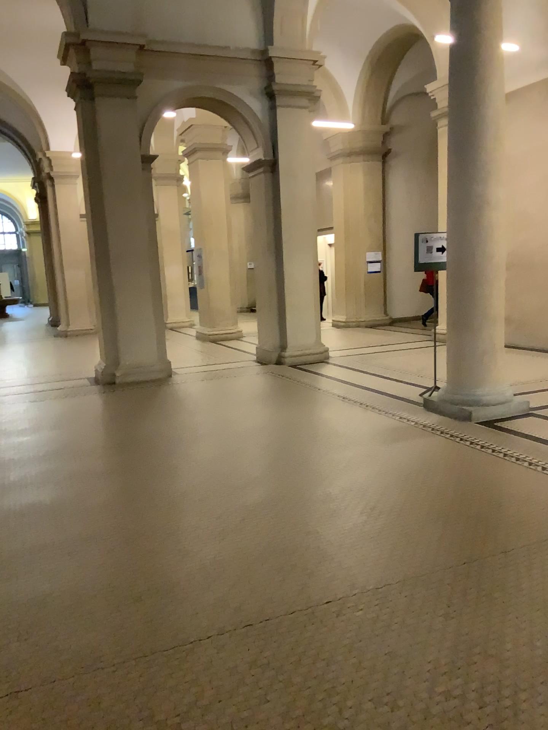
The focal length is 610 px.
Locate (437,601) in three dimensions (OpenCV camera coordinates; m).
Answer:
(0.74, 1.10, 2.72)

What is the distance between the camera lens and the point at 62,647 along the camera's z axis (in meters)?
2.53

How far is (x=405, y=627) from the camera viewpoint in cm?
255

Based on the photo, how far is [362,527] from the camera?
3520mm

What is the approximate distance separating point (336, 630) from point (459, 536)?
1.12 m

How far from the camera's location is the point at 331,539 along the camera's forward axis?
3.39m

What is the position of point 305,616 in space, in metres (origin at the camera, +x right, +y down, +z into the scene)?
(0.14, 1.14, 2.66)

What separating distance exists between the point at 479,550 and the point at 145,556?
1782 millimetres

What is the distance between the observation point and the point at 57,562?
330cm

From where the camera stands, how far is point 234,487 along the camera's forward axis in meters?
4.24

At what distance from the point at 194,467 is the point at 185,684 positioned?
2.45 metres

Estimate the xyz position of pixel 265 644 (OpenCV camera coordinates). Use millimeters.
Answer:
(-30, 1175, 2477)

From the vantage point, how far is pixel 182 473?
455 centimetres

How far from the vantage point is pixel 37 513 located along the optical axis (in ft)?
13.0

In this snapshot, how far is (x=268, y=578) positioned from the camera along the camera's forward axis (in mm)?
2994
